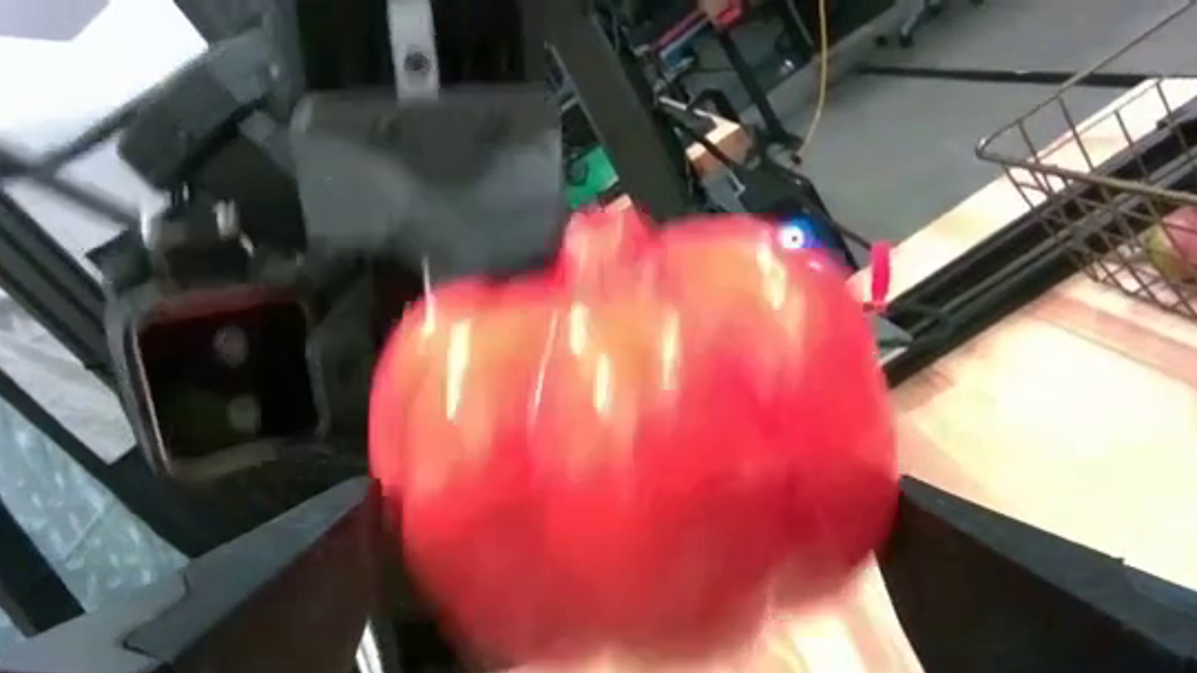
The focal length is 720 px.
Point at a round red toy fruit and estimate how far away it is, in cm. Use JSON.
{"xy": [631, 432], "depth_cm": 8.9}
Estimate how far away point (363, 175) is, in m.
0.15
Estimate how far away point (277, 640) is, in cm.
7.6
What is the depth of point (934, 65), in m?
3.42
